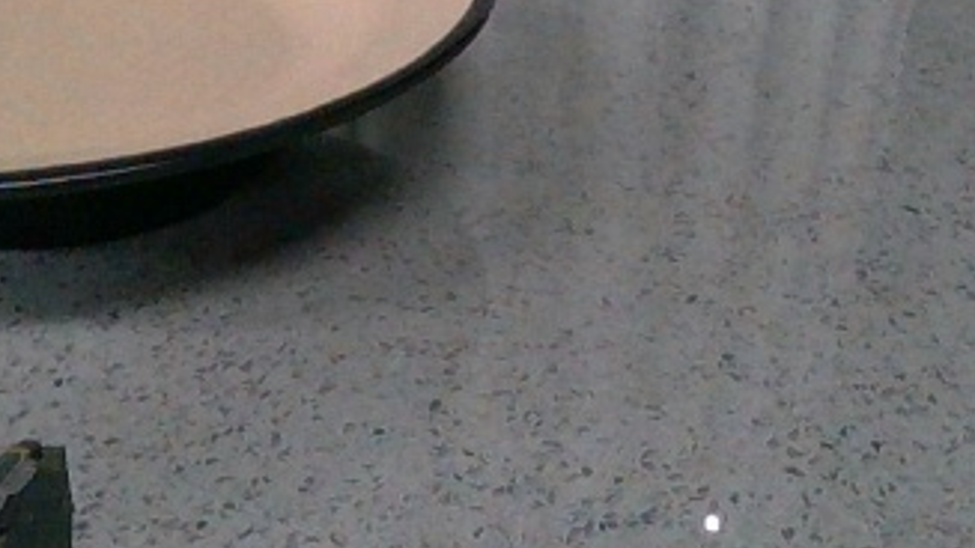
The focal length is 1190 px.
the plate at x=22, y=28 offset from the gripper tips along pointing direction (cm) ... 25.3
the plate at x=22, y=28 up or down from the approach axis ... down
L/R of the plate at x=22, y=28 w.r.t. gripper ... left
